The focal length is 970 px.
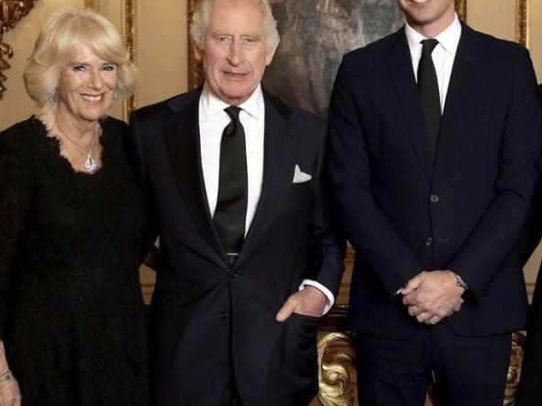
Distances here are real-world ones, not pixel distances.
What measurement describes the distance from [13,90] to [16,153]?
4.22 meters

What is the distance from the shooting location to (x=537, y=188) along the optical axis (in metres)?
2.83

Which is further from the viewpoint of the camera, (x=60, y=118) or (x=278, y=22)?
(x=278, y=22)

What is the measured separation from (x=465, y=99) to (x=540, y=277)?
567 millimetres

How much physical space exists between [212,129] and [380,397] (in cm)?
91

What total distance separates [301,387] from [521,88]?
107cm

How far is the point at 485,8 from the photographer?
6602mm

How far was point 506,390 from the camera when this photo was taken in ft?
10.2

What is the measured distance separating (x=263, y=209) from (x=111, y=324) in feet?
1.73

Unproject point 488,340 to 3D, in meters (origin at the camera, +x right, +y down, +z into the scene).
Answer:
(0.61, 0.39, 2.71)

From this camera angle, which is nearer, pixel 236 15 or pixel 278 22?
pixel 236 15

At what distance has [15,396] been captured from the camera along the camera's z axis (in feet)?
8.76

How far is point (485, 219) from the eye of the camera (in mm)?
2696

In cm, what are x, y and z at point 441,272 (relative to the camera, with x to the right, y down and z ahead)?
(47, 19, 267)

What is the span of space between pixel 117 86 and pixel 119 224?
427 millimetres

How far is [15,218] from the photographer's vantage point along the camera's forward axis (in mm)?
2653

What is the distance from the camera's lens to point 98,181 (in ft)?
9.14

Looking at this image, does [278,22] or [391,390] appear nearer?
[391,390]

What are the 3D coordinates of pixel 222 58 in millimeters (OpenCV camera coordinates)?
(-134, -403, 2746)

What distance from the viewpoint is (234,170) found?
2.78 meters

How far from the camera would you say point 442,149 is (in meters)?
2.76
